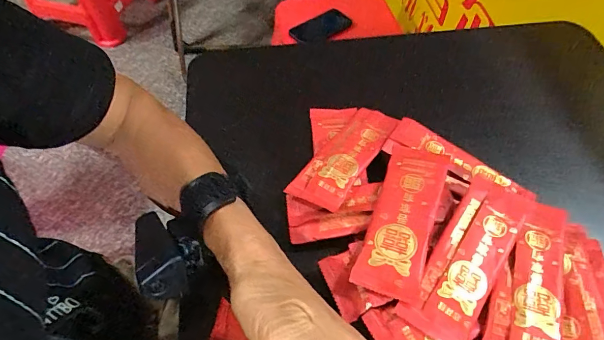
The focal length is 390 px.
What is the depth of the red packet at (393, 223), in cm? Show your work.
Edges: (427, 152), (379, 294)
Real span: about 11.8 cm
Span in pixels = sqrt((427 - 379)^2 + (294 - 152)^2) = 150 px
Distance from the camera = focal length * real span / span in pixels = 390 * 11.8 / 150 = 30.7 cm
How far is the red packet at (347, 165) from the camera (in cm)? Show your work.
Edges: (387, 115), (308, 202)
Real span: about 10.9 cm
Span in pixels = sqrt((387 - 308)^2 + (202 - 115)^2) = 118 px
Distance from the camera = focal length * real span / span in pixels = 390 * 10.9 / 118 = 36.0 cm
